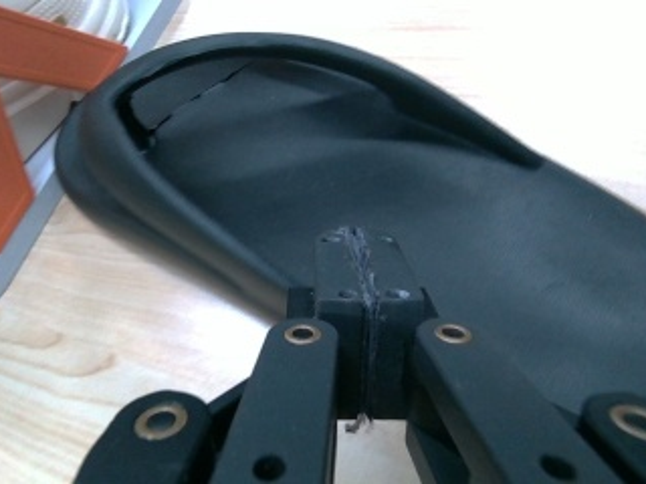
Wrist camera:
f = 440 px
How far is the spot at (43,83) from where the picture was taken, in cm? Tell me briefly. In camera coordinates, the spot at (43,83) has a depth of 22.2cm.
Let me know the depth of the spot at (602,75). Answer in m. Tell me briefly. The spot at (602,75) lies at roughly 0.181m from the camera.
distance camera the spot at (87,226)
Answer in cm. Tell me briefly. The distance from the camera to the spot at (87,226) is 22.2cm.
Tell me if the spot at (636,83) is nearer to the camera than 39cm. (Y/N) Y
